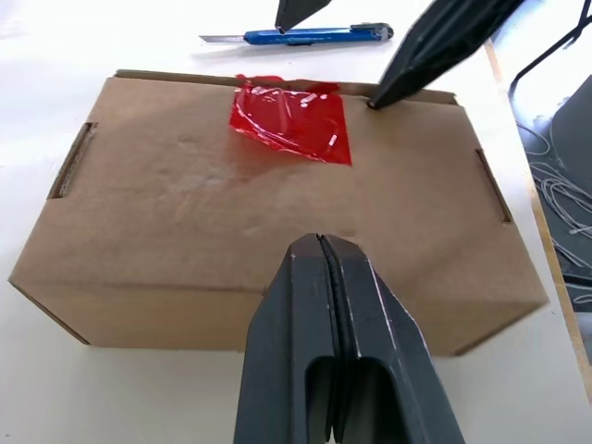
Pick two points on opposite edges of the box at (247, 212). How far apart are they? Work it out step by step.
Physical size ≈ 15.4 cm
Endpoints: (44, 207), (510, 219)
Size in pixels = √((510 - 44)² + (219 - 207)²) = 466 px
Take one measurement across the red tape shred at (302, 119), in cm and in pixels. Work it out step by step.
Physical size ≈ 4.4 cm
Endpoints: (231, 110), (345, 125)
Size in pixels = √((345 - 231)² + (125 - 110)²) = 115 px
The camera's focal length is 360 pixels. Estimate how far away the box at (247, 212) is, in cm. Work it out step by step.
Depth = focal length × physical size / size in pixels = 360 × 15.4 / 466 = 11.9 cm
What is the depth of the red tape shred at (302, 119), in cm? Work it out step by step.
Depth = focal length × physical size / size in pixels = 360 × 4.4 / 115 = 13.8 cm
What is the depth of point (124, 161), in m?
0.122
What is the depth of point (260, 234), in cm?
11.1
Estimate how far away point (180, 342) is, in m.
0.131
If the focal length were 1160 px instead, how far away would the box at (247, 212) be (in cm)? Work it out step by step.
Depth = focal length × physical size / size in pixels = 1160 × 15.4 / 466 = 38.3 cm
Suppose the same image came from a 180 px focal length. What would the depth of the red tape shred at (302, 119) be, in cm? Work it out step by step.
Depth = focal length × physical size / size in pixels = 180 × 4.4 / 115 = 6.9 cm
